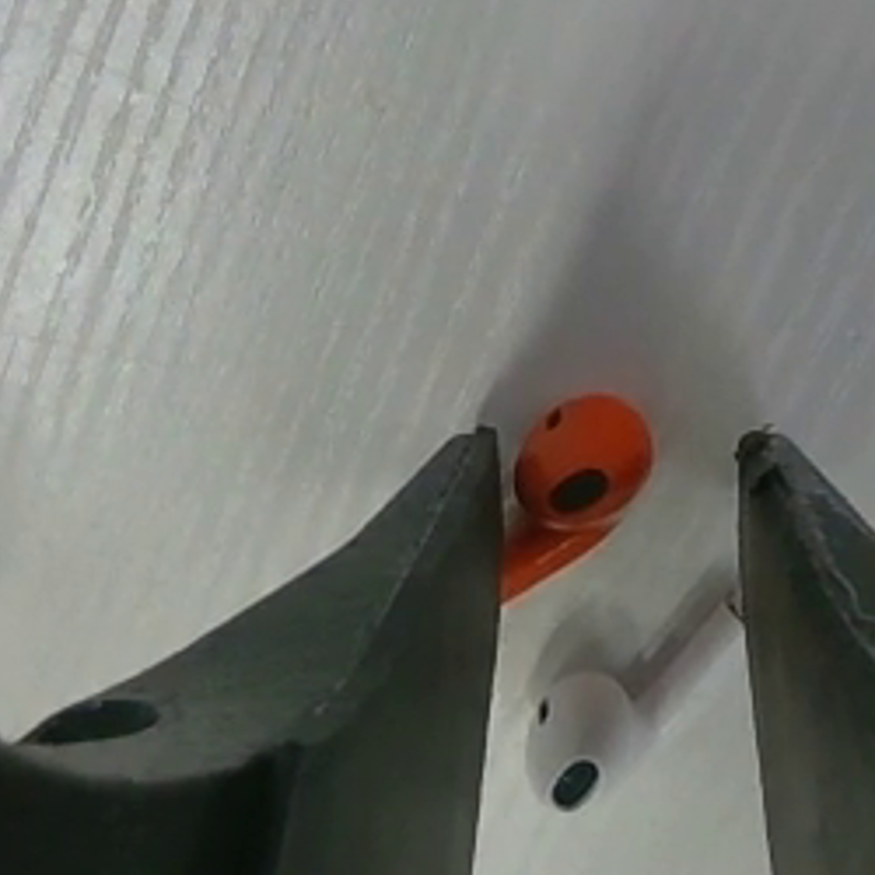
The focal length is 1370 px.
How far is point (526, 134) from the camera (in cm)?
14.1
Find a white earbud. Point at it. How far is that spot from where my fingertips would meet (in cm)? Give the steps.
Where the fingertips would meet: at (620, 460), depth ≈ 14.9 cm
White earbud: at (593, 729), depth ≈ 15.3 cm
Forward = object depth − fingertip depth = 15.3 − 14.9 = 0.4 cm
Right of the fingertips ≈ -0.3 cm
Down from the fingertips ≈ 3.1 cm
Straight-line distance = √(forward² + right² + down²) = √(0.4² + (-0.3)² + 3.1²) = 3.1 cm
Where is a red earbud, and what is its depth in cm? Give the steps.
Pixel: (586, 456)
Edges: (515, 464), (607, 533)
Size in pixels = √((607 − 515)² + (533 − 464)²) = 115 px
True size ≈ 1.3 cm
Depth = focal length × true size / size in pixels = 1370 × 1.3 / 115 = 15.5 cm
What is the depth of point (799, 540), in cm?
10.9
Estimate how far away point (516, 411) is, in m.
0.151
